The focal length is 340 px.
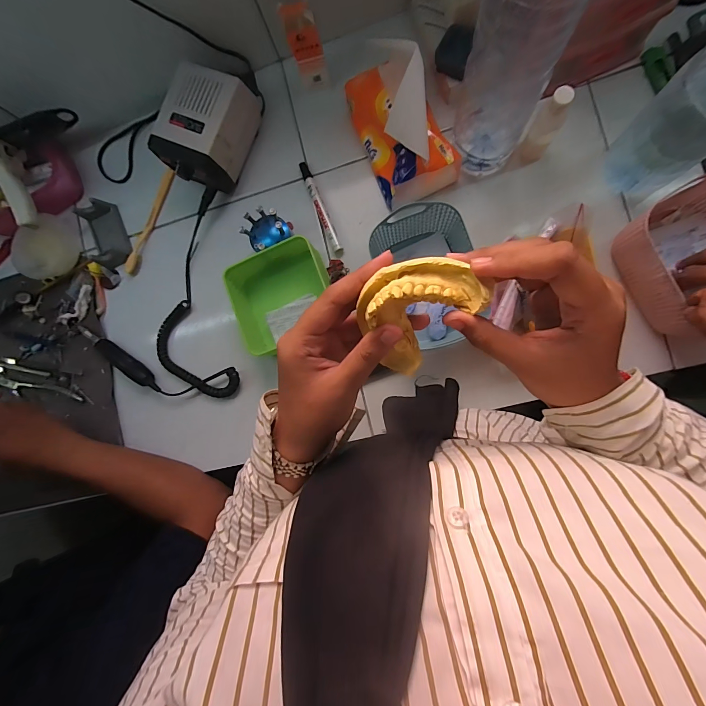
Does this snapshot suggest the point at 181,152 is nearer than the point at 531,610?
No

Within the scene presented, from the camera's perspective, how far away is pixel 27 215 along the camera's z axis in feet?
1.627

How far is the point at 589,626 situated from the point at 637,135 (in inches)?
18.95

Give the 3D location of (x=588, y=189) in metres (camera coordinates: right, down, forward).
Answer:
(0.323, -0.224, 0.468)

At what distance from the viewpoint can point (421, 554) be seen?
6.75 inches

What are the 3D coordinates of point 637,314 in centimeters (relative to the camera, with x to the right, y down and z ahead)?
(37.8, -5.1, 45.3)

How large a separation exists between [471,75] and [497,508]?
399 mm

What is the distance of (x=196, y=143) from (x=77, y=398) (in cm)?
44.3

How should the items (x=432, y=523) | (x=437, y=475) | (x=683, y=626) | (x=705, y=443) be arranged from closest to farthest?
(x=683, y=626) < (x=432, y=523) < (x=437, y=475) < (x=705, y=443)

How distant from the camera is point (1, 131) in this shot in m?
0.488

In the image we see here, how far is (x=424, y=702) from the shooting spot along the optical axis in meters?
0.135

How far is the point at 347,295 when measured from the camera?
0.657 feet

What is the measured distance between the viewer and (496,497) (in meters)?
0.187

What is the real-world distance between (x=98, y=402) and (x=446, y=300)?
60.4cm

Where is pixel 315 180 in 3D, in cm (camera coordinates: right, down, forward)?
(-5.6, -25.7, 50.8)

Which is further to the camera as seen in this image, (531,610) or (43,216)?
(43,216)

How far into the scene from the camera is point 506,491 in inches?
7.44

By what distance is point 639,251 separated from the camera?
39.6 centimetres

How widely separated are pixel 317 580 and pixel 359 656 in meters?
0.039

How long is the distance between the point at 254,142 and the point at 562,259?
522mm

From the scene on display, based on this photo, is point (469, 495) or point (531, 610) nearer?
point (531, 610)

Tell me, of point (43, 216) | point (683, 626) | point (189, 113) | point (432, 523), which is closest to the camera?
point (683, 626)

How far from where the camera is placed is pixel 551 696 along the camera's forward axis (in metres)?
0.127
